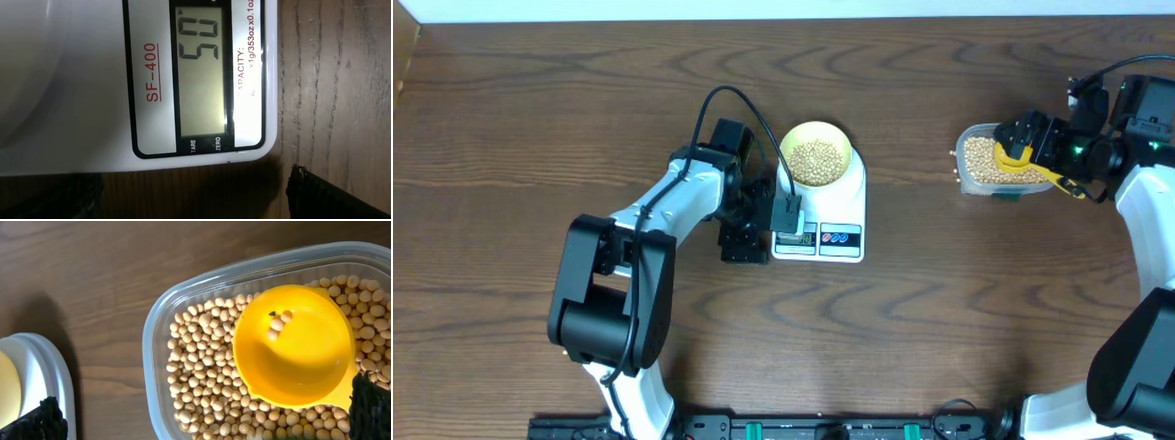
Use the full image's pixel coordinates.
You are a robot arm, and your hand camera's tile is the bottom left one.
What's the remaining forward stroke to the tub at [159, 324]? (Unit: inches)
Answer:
It's 3.9 in.
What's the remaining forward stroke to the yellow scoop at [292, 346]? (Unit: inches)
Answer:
It's 3.1 in.
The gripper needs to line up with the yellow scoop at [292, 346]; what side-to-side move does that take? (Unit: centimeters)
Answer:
About 5.8 cm right.
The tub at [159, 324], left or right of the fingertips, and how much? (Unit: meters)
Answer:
About 0.025 m left.
